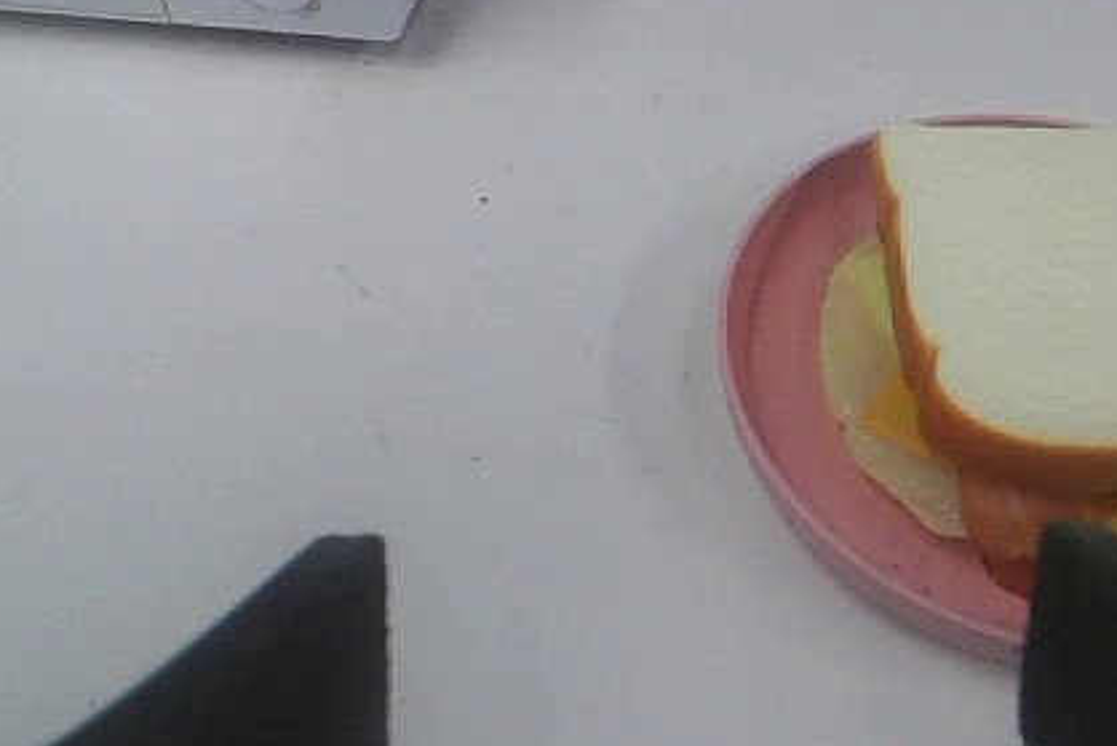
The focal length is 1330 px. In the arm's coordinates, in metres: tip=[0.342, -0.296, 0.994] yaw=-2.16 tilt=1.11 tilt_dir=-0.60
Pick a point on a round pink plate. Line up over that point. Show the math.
Round pink plate: pixel (923, 576)
Spot straight below the gripper: below the image
Error right in the image ~ 0.075 m
Error up in the image ~ 0.144 m
Image right, in the arm's axes = (cos(yaw), sin(yaw)) = (cos(-2.16), sin(-2.16)) = (-0.556, -0.831)
Image up, in the arm's axes = (-sin(yaw), cos(yaw)) = (0.831, -0.556)
Move = error right * image right + error up * image up = 0.075 * (-0.556, -0.831) + 0.144 * (0.831, -0.556) = (0.078, -0.142) m
Target = tip + move = (0.342, -0.296) + (0.078, -0.142) = (0.420, -0.438) m
Length of the move = sqrt(0.078**2 + (-0.142)**2) = 0.162 m
Lined up before moving (within 0.02 m)? 0.162 >= 0.02, so no
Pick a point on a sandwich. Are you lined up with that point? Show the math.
Sandwich: pixel (1040, 354)
Spot straight below the gripper: below the image
Error right in the image ~ 0.106 m
Error up in the image ~ 0.187 m
Image right, in the arm's axes = (cos(yaw), sin(yaw)) = (cos(-2.16), sin(-2.16)) = (-0.556, -0.831)
Image up, in the arm's axes = (-sin(yaw), cos(yaw)) = (0.831, -0.556)
Move = error right * image right + error up * image up = 0.106 * (-0.556, -0.831) + 0.187 * (0.831, -0.556) = (0.096, -0.192) m
Target = tip + move = (0.342, -0.296) + (0.096, -0.192) = (0.438, -0.488) m
Length of the move = sqrt(0.096**2 + (-0.192)**2) = 0.215 m
Lined up (within 0.02 m)? 0.215 >= 0.02, so no
